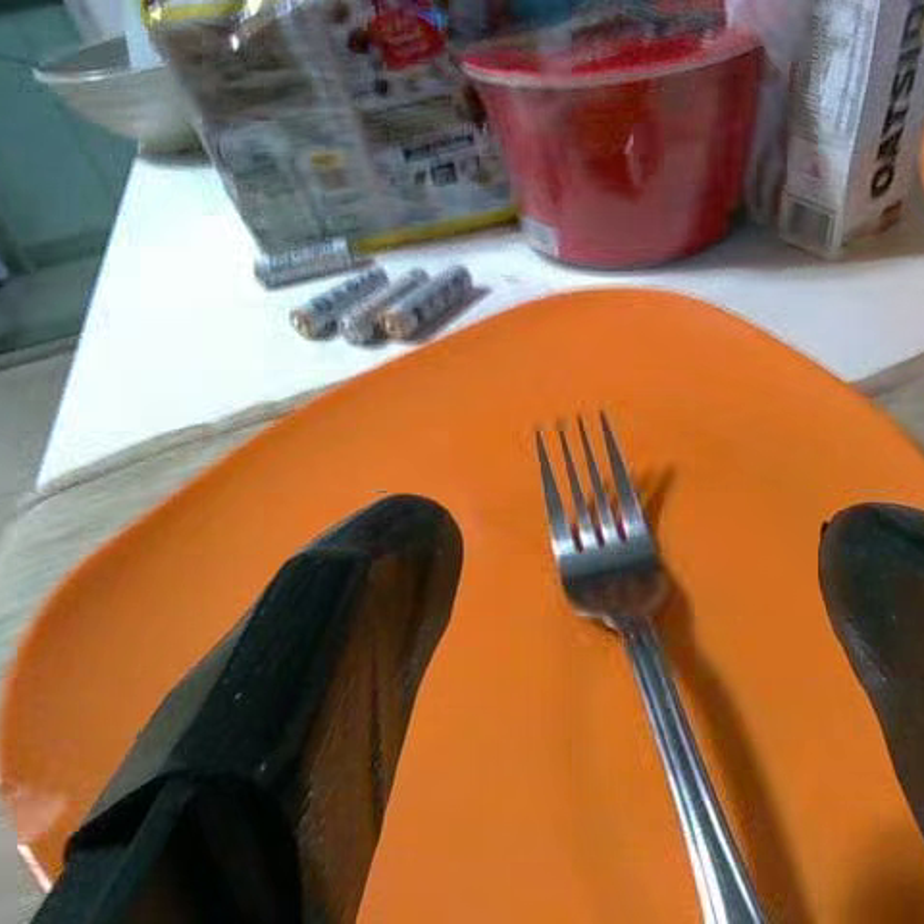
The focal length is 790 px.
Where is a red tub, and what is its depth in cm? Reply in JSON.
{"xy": [618, 135], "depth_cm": 28.8}
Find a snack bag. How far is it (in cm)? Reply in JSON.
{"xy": [341, 116], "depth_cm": 33.1}
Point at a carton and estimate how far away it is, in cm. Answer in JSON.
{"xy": [859, 116], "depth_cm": 27.2}
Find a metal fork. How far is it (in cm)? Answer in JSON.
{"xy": [618, 578], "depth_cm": 18.5}
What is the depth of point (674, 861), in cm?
13.8
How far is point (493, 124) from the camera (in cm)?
31.8
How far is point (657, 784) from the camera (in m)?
0.150
